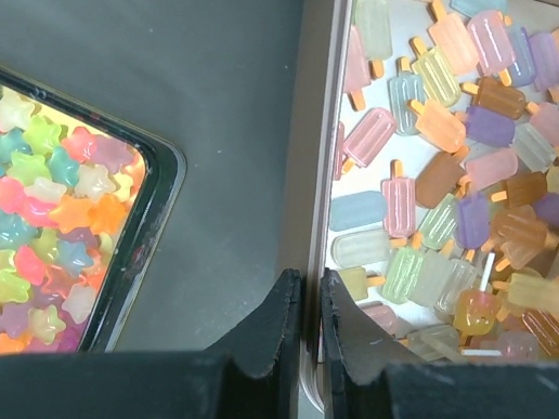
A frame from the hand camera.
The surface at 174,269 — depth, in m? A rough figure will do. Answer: Somewhere near 0.25 m.
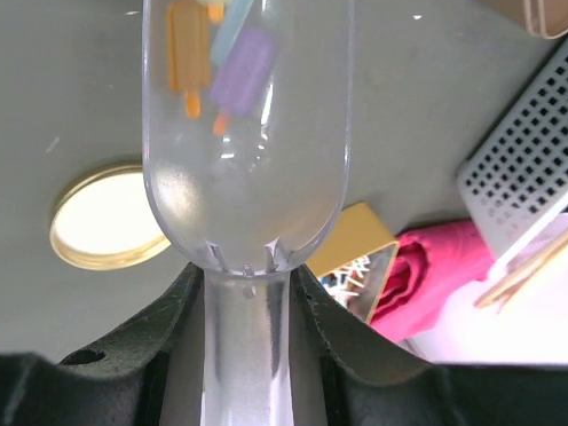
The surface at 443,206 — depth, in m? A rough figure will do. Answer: Somewhere near 0.53 m.
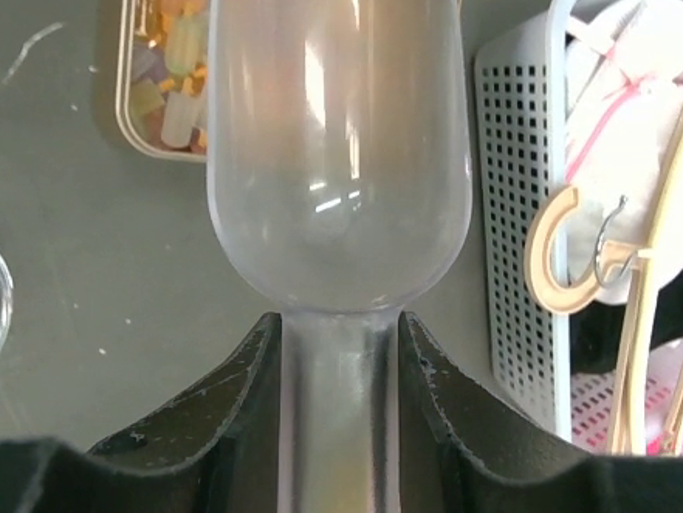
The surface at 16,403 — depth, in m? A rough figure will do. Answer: Somewhere near 0.32 m.
